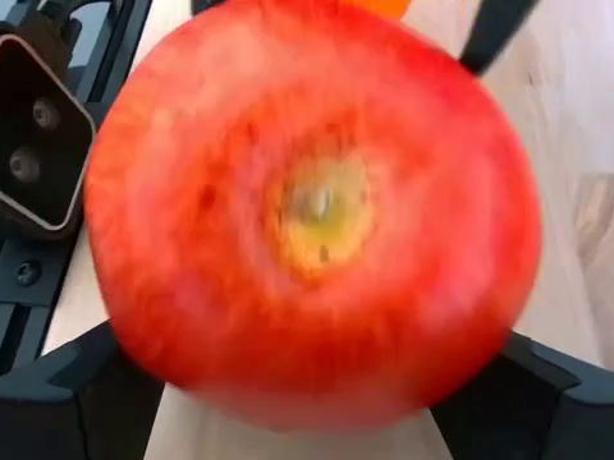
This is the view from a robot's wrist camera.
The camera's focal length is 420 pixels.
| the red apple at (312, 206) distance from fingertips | 5.4 cm |
